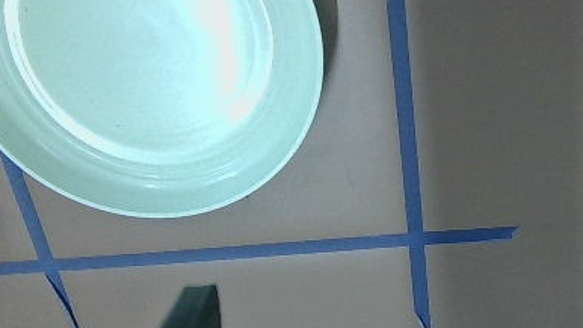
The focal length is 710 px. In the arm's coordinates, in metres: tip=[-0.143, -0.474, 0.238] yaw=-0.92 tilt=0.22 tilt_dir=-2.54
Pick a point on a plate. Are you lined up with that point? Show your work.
Plate: pixel (132, 35)
Spot straight below the gripper: (414, 15)
Gap right in the picture ≈ -0.151 m
Gap up in the picture ≈ -0.007 m
Picture right, in the arm's axes = (cos(yaw), sin(yaw)) = (cos(-0.92), sin(-0.92)) = (0.606, -0.796)
Picture up, in the arm's axes = (-sin(yaw), cos(yaw)) = (0.796, 0.606)
Move = gap right · picture right + gap up · picture up = -0.151 · (0.606, -0.796) + (-0.007) · (0.796, 0.606) = (-0.097, 0.116) m
New position = tip + move = (-0.143, -0.474) + (-0.097, 0.116) = (-0.240, -0.358) m
Distance to move = √((-0.097)² + 0.116²) = 0.151 m
Lined up (within 0.02 m)? 0.151 ≥ 0.02, so no
